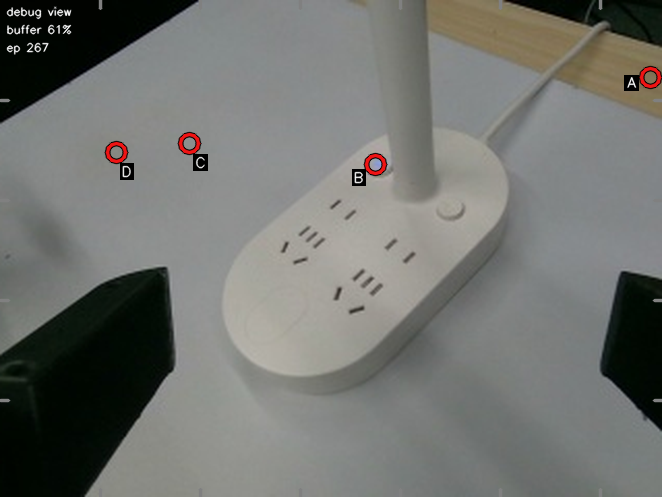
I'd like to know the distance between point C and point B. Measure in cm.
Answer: 18.0
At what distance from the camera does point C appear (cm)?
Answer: 37.0
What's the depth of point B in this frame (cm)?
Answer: 26.5
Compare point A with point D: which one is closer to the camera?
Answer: point A
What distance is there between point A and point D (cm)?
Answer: 42.4
